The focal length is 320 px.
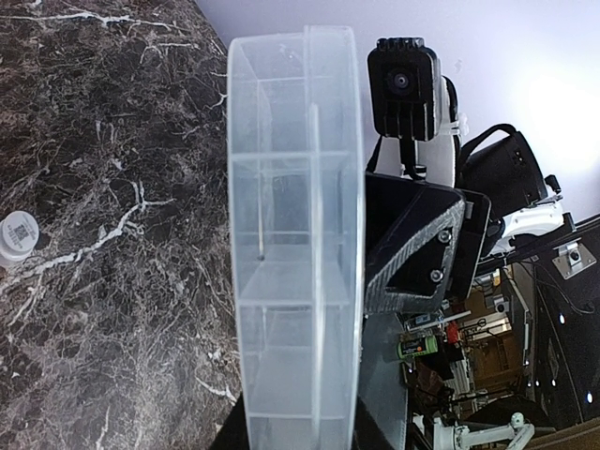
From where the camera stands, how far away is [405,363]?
2.787 feet

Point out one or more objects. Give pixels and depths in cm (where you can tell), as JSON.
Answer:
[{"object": "worktop", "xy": [112, 141], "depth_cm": 28.0}, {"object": "box", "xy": [291, 281]}, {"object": "white cap", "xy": [17, 232], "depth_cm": 14.2}]

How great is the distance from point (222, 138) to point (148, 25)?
0.686ft

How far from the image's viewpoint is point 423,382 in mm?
3151

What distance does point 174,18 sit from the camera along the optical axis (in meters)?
0.433

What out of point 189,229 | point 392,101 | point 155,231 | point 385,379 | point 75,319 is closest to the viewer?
point 392,101

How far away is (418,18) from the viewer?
1.669 ft

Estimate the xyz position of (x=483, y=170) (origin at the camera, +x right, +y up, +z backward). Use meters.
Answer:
(0.147, 0.043, -0.215)

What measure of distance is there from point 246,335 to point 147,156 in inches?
12.12

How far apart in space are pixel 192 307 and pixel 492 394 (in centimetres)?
453.0

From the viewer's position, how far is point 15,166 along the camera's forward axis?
0.185 metres

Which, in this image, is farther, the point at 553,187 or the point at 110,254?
the point at 553,187

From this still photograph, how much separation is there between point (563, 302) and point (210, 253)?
833 mm

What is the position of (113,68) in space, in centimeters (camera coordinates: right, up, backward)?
(-20.5, 18.1, -30.0)

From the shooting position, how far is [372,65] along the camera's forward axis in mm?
148

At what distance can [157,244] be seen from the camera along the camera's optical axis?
296 mm

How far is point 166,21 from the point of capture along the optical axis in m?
0.411

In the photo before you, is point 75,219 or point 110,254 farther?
point 110,254
